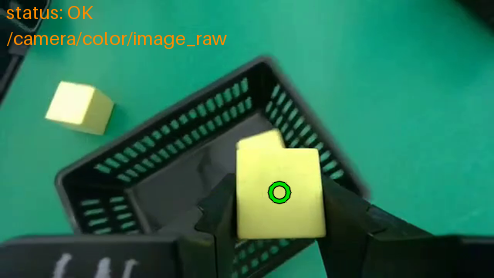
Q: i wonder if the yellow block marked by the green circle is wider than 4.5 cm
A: no
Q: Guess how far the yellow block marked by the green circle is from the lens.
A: 8.5 cm
